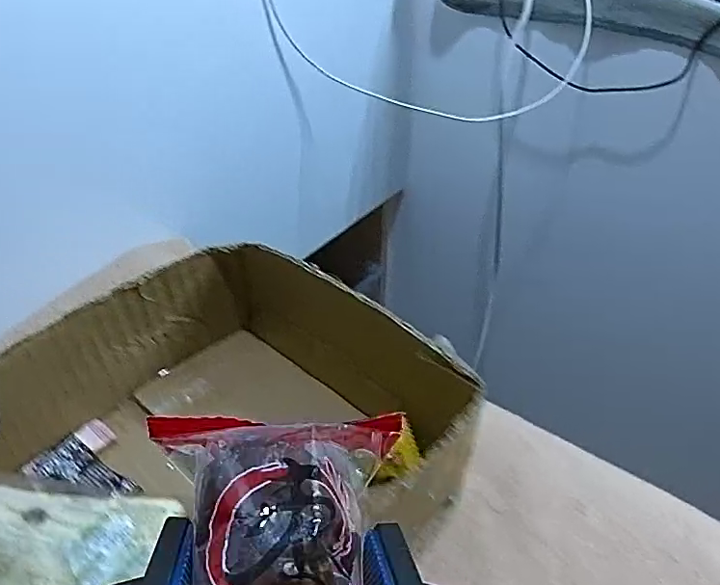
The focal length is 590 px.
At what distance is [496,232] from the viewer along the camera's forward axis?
70.9 cm

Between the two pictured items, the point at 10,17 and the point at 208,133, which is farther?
the point at 208,133

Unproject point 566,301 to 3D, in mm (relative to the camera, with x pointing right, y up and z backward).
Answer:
(249, -4, -689)

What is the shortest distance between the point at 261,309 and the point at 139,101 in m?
0.188

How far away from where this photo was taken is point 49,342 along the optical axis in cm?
25.1

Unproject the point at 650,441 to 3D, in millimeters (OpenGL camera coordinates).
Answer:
(381, -176, -686)

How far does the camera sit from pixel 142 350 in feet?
0.951

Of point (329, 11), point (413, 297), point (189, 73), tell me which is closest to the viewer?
point (189, 73)

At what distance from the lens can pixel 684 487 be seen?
0.673 m

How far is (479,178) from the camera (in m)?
0.688

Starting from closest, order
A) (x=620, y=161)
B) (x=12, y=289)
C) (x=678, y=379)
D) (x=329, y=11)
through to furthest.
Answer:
(x=12, y=289) → (x=329, y=11) → (x=620, y=161) → (x=678, y=379)

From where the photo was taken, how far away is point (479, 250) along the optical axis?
2.416ft

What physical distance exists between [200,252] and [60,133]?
0.146 metres

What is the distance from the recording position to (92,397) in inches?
10.76

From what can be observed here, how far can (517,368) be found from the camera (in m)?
0.778

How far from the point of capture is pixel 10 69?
11.56 inches

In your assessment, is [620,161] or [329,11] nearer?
[329,11]

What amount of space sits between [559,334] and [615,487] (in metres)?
0.473

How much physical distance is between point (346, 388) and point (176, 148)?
9.87 inches

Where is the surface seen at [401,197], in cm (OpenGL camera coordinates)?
(5.5, 12.5, -77.2)

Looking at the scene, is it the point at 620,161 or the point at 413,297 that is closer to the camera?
the point at 620,161

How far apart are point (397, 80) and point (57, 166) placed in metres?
0.422

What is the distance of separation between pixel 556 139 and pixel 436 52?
0.164m
